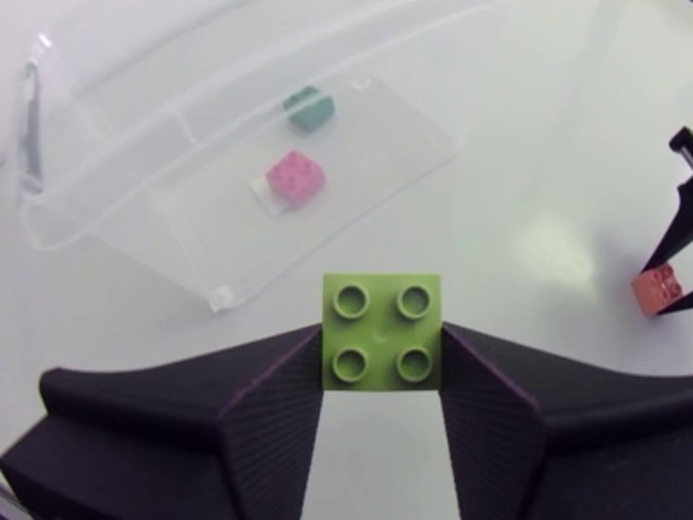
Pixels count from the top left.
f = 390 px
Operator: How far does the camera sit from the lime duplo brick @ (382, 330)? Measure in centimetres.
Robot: 10.6 cm.
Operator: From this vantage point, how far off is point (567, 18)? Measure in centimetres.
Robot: 39.1 cm.
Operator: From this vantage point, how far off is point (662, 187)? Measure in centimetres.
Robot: 27.1 cm.
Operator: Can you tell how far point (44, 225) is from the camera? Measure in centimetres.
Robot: 9.7 cm.
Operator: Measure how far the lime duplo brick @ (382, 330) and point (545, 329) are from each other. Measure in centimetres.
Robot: 18.1 cm.
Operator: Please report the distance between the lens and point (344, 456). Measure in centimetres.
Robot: 21.8 cm.
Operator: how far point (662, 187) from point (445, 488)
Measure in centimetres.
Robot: 31.7 cm.
